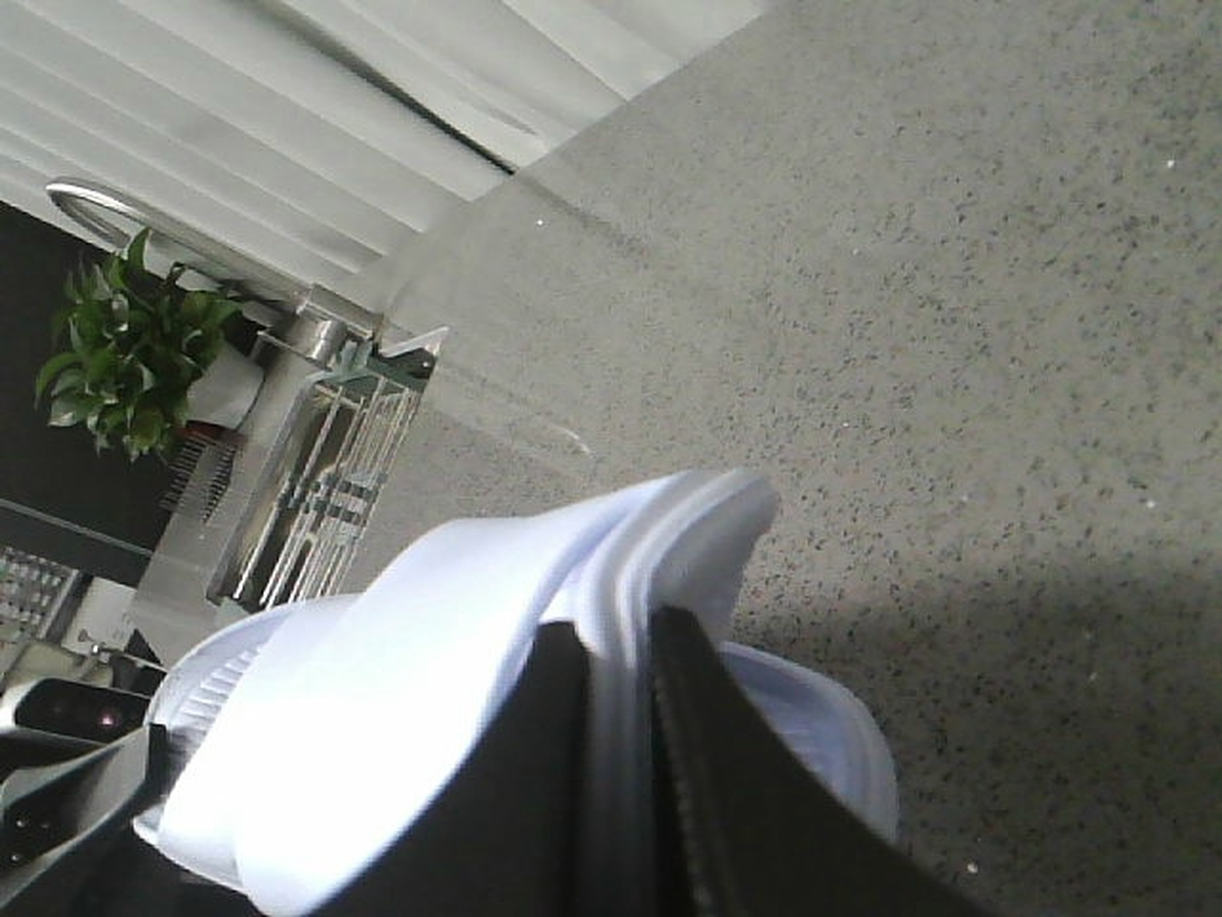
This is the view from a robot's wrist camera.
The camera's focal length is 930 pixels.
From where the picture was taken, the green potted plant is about 62 inches away.
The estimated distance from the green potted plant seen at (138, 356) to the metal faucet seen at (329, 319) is 25 inches.
